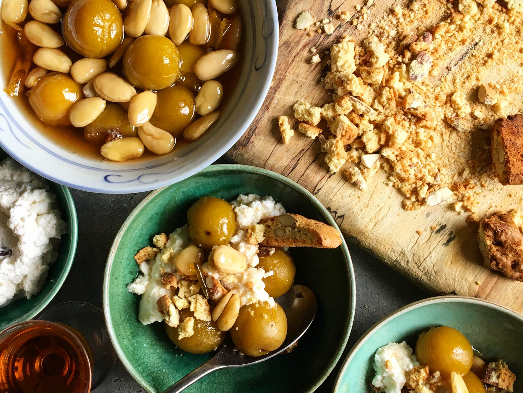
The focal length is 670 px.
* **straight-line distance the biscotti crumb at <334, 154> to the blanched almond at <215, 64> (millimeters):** 82
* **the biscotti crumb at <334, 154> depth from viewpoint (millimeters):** 355
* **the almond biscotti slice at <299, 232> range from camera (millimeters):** 342
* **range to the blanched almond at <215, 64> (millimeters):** 318
